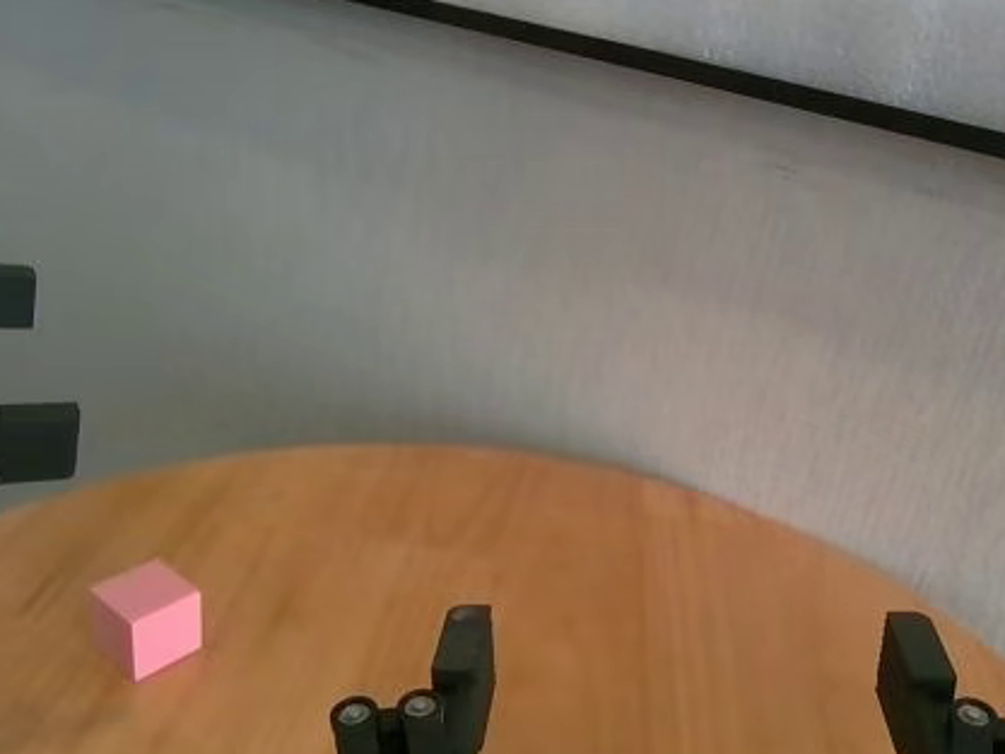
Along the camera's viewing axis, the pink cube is 37 cm out.
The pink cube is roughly 4 cm across.
